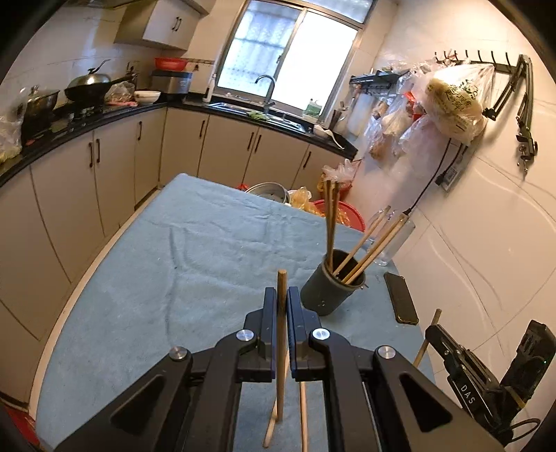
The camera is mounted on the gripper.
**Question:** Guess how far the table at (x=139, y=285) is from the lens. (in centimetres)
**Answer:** Roughly 28 centimetres.

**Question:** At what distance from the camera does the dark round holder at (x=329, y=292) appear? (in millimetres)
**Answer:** Roughly 324 millimetres.

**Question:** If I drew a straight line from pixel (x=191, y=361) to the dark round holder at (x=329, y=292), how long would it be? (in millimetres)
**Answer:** Roughly 289 millimetres.

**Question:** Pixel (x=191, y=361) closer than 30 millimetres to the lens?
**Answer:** Nope.

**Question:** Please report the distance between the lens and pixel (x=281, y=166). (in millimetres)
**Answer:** Roughly 1475 millimetres.

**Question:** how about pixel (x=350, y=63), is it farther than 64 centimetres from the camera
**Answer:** Yep.

